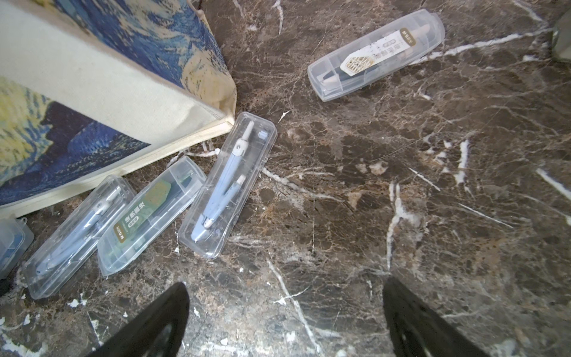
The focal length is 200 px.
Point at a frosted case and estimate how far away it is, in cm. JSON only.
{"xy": [169, 194], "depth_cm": 20.6}
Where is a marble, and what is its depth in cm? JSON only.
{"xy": [413, 181], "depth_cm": 18.1}
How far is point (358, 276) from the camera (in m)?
0.173
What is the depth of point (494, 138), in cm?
17.7
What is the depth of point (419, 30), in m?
0.195
